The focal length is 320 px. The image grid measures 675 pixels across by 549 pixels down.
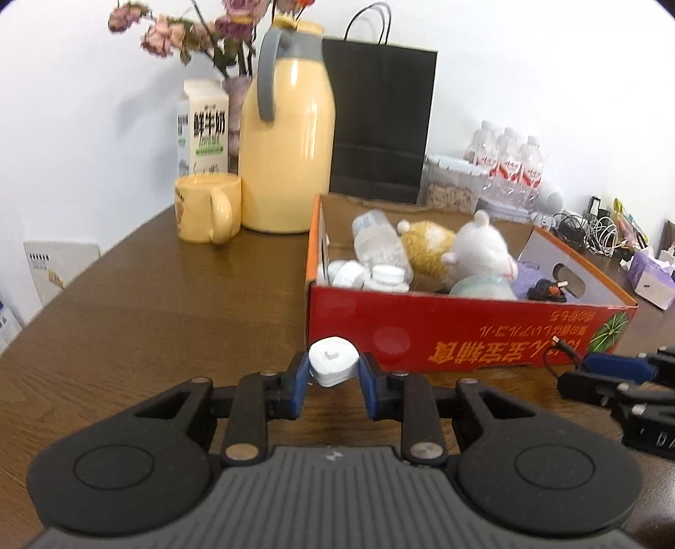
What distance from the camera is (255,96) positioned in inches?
13.94

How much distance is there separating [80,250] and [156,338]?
798 millimetres

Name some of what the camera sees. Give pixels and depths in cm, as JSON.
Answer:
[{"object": "red cardboard box", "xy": [464, 333], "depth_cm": 20.1}, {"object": "yellow thermos jug", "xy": [291, 160], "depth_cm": 39.5}, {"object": "brown table", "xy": [147, 321], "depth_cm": 24.1}, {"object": "milk carton", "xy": [204, 126], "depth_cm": 43.5}, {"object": "black paper bag", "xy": [379, 122], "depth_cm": 49.8}, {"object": "yellow mug", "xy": [206, 209], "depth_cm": 36.6}]

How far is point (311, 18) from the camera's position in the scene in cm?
48.0

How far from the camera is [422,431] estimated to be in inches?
2.67

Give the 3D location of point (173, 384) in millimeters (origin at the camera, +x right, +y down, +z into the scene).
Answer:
(-111, 70, 188)

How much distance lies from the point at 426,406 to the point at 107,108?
882mm

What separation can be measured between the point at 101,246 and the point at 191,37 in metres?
0.627

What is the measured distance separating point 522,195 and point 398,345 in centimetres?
60.3

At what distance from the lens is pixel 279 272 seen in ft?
1.121

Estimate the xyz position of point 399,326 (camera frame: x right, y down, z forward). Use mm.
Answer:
(40, 28, 196)

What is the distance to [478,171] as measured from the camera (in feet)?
1.626

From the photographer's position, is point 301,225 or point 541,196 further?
point 541,196

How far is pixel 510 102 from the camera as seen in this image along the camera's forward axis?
554 mm

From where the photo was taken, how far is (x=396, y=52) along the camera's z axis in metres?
0.435

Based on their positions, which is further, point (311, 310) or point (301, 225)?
point (301, 225)

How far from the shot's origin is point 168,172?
2.083ft

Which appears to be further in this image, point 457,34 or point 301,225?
point 457,34
